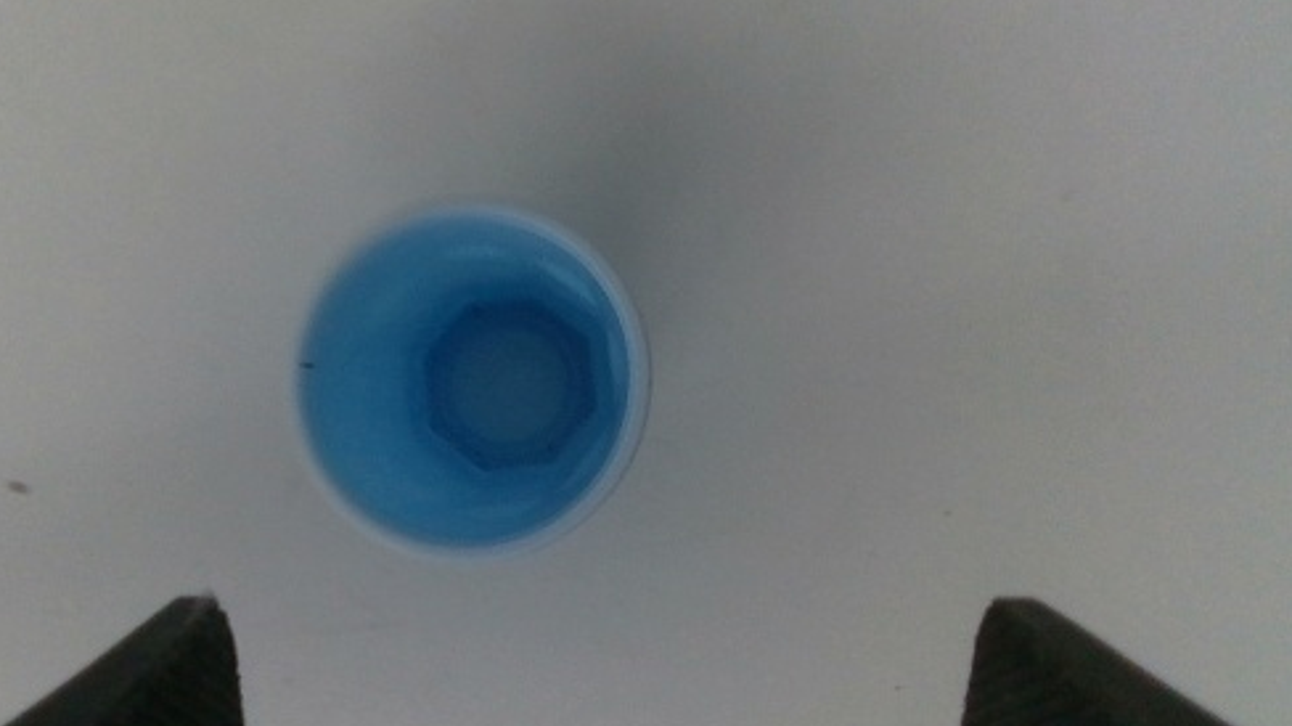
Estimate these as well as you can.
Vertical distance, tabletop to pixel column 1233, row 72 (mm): 0
